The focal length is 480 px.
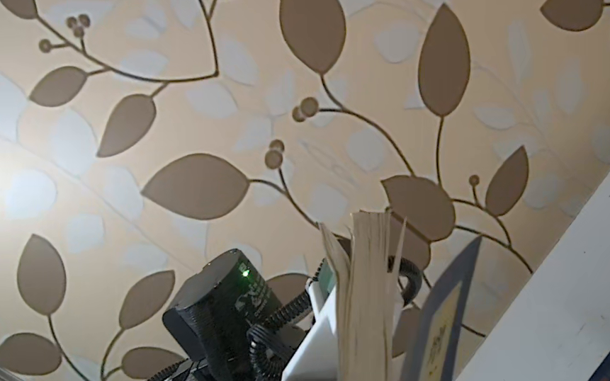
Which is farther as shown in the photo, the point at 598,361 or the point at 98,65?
the point at 98,65

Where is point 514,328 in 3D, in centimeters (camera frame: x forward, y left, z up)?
(65.2, -30.3, -18.4)

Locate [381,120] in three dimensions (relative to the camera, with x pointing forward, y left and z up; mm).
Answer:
(717, -121, 99)

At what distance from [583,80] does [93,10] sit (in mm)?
727

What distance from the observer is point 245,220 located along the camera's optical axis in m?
0.743

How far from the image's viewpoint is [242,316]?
1.082 feet

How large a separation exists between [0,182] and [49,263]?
0.128 metres

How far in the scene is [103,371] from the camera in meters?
0.785

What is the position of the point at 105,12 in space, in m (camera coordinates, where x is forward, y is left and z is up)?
(0.697, 0.272, 0.231)

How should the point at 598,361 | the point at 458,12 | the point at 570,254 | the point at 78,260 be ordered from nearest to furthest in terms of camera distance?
the point at 598,361
the point at 570,254
the point at 458,12
the point at 78,260

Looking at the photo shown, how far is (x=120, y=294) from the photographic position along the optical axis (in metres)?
0.764

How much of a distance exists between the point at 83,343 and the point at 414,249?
53.9 centimetres

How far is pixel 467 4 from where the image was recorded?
0.689 meters

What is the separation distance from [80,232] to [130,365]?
21.3 cm

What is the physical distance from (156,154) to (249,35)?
212 millimetres

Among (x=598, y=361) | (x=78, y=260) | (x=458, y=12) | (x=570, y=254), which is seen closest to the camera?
(x=598, y=361)

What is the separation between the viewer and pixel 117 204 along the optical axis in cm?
74.1

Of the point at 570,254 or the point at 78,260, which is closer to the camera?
the point at 570,254

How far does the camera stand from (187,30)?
0.699 metres

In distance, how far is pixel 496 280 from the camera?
0.756 meters

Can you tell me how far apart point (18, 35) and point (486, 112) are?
0.679m

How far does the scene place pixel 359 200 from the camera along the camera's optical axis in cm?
73.7
